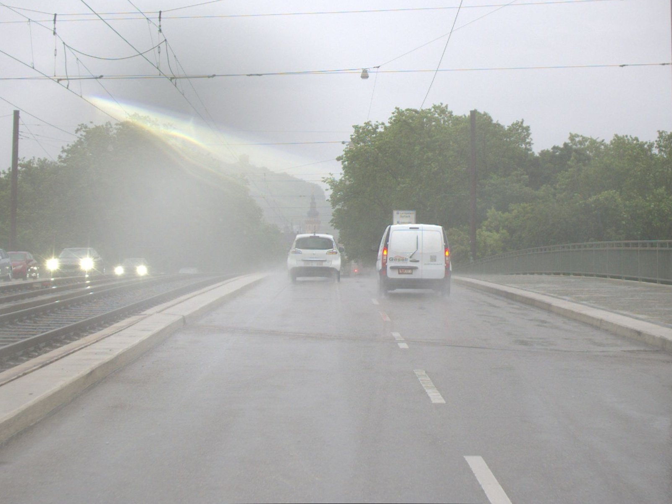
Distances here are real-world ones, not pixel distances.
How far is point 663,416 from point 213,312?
13809 mm

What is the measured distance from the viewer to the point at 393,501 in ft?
27.1

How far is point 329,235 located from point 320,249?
612 millimetres

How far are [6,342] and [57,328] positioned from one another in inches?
116

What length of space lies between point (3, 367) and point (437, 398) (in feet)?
16.5

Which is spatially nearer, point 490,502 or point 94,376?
point 490,502

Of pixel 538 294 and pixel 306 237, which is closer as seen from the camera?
pixel 538 294

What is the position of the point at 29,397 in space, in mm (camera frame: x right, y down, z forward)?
(-2426, 1149, 11410)

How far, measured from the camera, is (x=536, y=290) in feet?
114

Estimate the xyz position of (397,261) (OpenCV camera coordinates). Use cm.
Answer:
(145, 23, 3408)

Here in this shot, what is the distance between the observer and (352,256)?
48.0 meters

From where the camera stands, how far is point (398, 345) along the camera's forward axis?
19.4 m

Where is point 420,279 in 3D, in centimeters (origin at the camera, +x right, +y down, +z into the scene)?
(199, 64, 3405)

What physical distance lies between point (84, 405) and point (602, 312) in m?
13.9

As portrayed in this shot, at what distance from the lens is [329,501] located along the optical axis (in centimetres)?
822

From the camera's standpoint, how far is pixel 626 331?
70.9 ft

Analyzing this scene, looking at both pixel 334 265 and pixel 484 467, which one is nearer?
pixel 484 467

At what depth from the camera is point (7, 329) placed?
21.8 m

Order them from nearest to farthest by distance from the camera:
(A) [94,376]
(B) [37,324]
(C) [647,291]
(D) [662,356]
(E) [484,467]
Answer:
(E) [484,467]
(A) [94,376]
(D) [662,356]
(B) [37,324]
(C) [647,291]

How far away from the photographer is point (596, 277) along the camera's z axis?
51.2 metres

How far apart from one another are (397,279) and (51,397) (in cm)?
2256

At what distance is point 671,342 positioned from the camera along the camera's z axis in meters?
18.5

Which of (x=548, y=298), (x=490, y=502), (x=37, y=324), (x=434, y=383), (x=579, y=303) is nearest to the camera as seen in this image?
(x=490, y=502)
